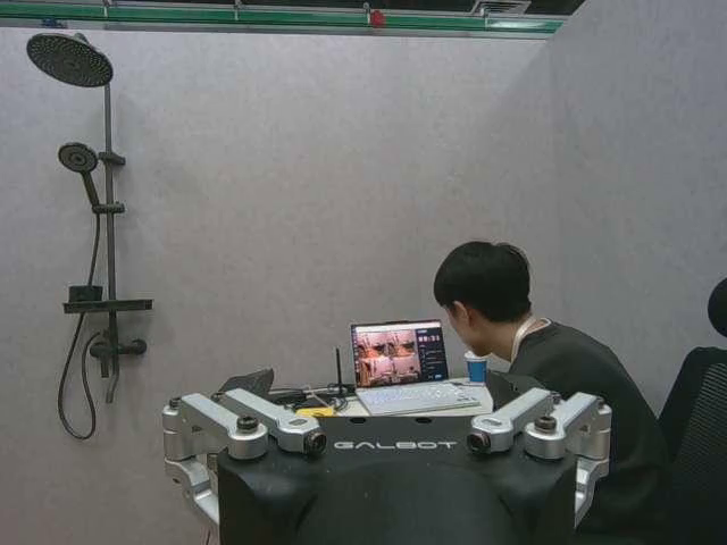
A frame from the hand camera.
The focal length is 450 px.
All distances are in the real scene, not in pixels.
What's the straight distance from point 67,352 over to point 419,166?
approximately 5.1 ft

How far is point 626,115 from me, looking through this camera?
approximately 4.9 ft

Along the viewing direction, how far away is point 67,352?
approximately 5.5 ft

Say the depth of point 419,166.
approximately 6.1 ft

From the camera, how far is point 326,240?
approximately 5.9 ft

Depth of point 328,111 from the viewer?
approximately 6.0 ft

